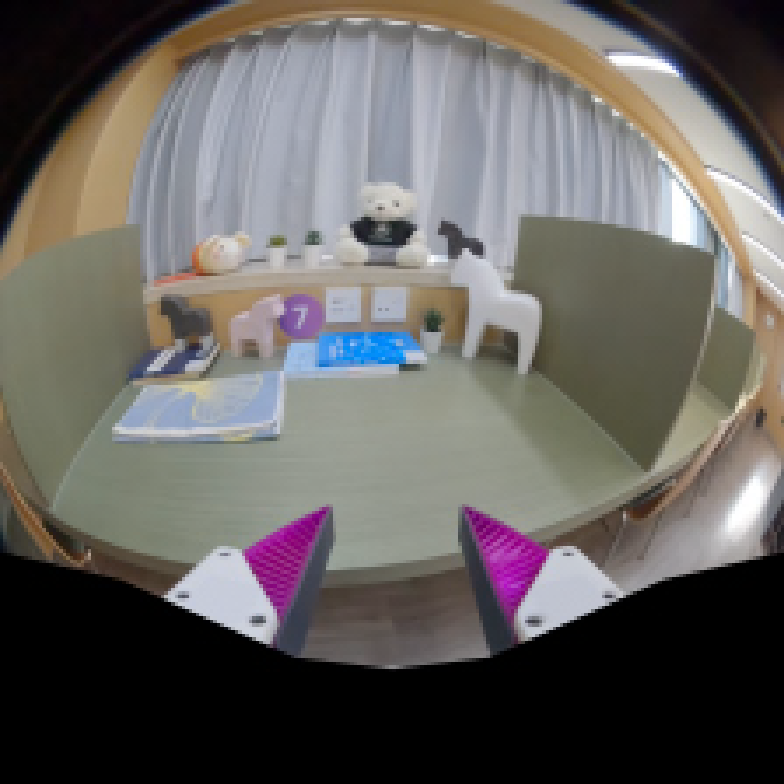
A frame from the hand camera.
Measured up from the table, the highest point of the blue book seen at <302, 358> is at 1.9cm.
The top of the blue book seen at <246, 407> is 2.1cm above the table.
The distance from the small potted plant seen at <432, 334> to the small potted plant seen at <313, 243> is 39.7cm.
